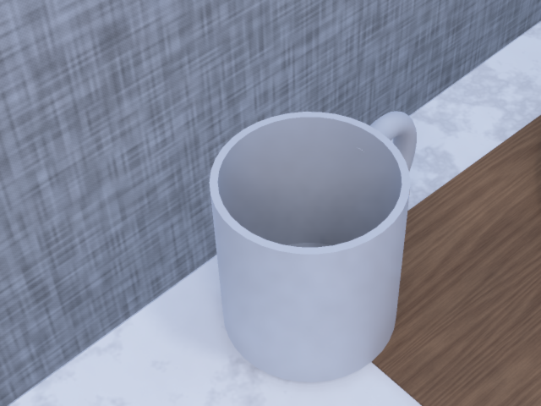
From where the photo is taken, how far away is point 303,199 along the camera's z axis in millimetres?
403

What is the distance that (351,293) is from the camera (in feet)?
1.125

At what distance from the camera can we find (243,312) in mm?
363

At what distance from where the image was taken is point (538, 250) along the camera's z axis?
1.383ft

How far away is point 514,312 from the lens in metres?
0.399

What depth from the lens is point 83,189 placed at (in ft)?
2.056

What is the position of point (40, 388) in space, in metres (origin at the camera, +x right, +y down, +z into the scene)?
(-0.091, 0.073, 0.382)

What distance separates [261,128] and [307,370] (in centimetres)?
9.4

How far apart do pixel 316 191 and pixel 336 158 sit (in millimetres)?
22

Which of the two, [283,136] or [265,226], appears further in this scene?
[265,226]

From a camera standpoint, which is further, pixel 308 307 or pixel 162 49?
pixel 162 49

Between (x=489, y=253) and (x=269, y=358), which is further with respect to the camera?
(x=489, y=253)

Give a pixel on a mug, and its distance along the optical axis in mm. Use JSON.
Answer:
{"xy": [314, 205], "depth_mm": 406}

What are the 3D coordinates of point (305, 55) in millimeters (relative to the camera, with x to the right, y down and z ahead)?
(26, -110, 724)

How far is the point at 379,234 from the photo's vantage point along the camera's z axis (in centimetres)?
32.9

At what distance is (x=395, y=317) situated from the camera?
389 millimetres

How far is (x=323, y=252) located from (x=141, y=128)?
33.5 cm

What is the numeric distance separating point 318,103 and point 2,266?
28.7 centimetres
